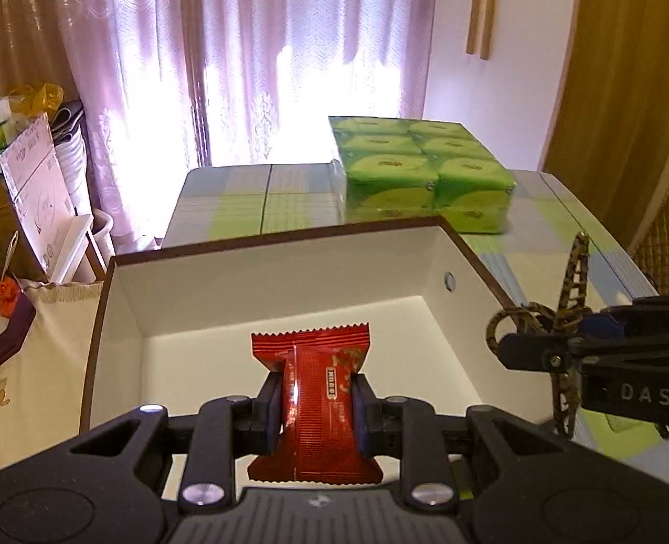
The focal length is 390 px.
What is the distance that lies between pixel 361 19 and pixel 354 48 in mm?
124

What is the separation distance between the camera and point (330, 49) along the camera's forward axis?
52.67 inches

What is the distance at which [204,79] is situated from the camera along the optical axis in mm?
1291

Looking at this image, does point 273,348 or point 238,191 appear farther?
point 238,191

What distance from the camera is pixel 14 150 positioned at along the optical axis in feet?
2.42

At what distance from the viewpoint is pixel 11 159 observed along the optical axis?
72.5cm

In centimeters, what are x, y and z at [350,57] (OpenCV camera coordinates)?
(6.7, -83.6, 136.4)

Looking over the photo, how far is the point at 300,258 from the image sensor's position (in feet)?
1.28

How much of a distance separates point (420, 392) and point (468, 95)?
3.470ft

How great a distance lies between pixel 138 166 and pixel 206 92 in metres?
0.44

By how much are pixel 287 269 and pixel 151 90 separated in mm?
1294

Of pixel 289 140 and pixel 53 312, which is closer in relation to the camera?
pixel 53 312

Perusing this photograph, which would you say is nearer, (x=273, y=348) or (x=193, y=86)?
(x=273, y=348)

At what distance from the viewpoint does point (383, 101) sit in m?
1.49

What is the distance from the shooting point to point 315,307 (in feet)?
1.45

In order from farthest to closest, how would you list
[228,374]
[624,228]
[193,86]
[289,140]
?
[289,140] > [193,86] > [624,228] > [228,374]

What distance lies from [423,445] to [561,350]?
0.384 ft

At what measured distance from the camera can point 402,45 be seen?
133.6cm

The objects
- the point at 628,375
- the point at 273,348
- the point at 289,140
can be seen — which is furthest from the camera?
the point at 289,140

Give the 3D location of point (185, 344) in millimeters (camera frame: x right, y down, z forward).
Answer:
(-162, 78, 398)

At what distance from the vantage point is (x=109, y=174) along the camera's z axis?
4.751 feet

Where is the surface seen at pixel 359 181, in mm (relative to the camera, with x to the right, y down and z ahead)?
(34, -120, 514)

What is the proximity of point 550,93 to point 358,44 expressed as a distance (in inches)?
34.10
